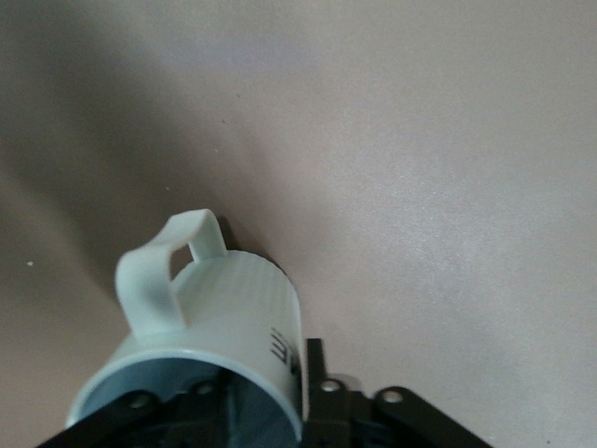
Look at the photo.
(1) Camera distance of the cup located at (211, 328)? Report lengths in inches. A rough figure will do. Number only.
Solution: 5
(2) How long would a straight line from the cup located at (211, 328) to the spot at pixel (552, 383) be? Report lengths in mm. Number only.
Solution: 222
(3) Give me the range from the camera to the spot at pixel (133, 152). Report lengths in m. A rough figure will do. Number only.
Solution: 0.18
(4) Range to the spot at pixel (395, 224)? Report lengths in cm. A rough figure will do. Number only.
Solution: 19
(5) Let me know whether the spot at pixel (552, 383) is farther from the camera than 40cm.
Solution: no
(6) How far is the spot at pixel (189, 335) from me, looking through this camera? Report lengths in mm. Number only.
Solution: 119
